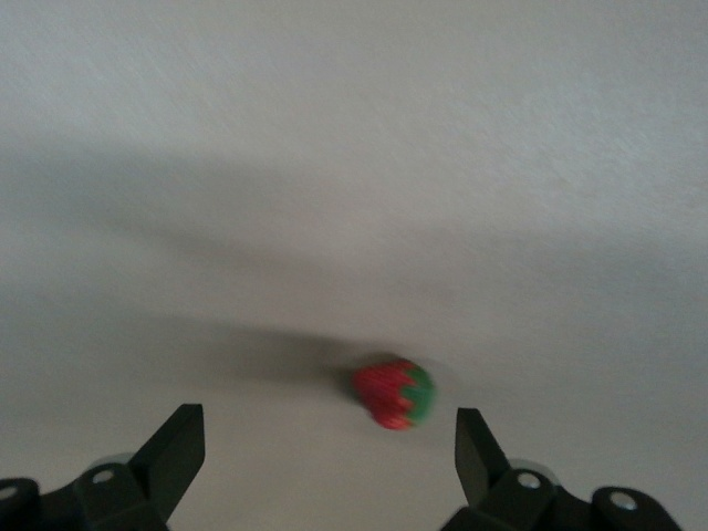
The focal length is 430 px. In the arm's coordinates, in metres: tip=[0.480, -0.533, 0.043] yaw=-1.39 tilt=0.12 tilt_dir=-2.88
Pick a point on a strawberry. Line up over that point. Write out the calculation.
Strawberry: at (396, 392)
Where the gripper would land: (335, 377)
Offset right in the image ≈ 0.028 m
Offset up in the image ≈ 0.002 m
Image right, in the arm's axes = (cos(yaw), sin(yaw)) = (cos(-1.39), sin(-1.39)) = (0.180, -0.984)
Image up, in the arm's axes = (-sin(yaw), cos(yaw)) = (0.984, 0.180)
Move = offset right * image right + offset up * image up = 0.028 * (0.180, -0.984) + 0.002 * (0.984, 0.180) = (0.007, -0.027) m
New position = tip + move = (0.480, -0.533) + (0.007, -0.027) = (0.487, -0.560) m
Distance to move = sqrt(0.007^2 + (-0.027)^2) = 0.028 m
Lined up before the move (within 0.02 m)? 0.028 >= 0.02, so no
